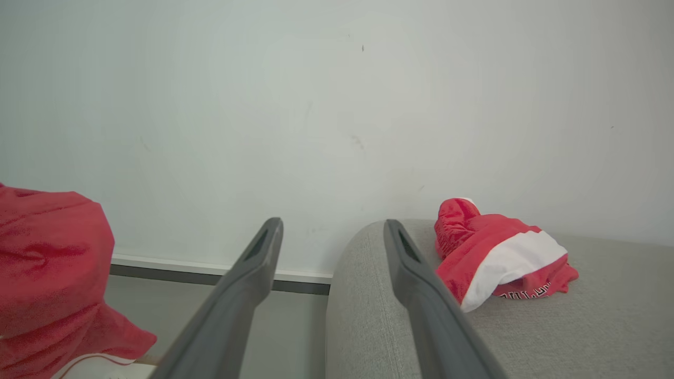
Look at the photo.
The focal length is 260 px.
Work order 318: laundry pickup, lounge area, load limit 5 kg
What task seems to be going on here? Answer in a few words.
Probably picking up clothes
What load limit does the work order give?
The work order gives a load limit of 5 kg.
What's the length of the vector from the spot at (337, 130) to the spot at (427, 22) (mm)? A rough figure will do. Answer in a sentence.
The distance is about 237 mm.
I'd like the distance from the camera to the seat located at (605, 327). I need it in mm. A rough figure will do. Answer in a sentence.
That's 249 mm.
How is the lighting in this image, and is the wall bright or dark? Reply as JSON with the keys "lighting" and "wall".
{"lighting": "soft and even", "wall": "bright"}
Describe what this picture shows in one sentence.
Two dark gripper fingers point towards a grey padded surface with a crumpled red and white cloth item on it, with more red fabric at the left and a plain pale wall behind.
Determine whether the spot at (427, 22) is located at a distance greater than 220 mm from the camera. Reply YES or NO.
YES
Q: distance between the spot at (558, 133) and the seat located at (605, 327) (mm)? A rough figure will do. Answer in a sentence.
That's roughly 426 mm.
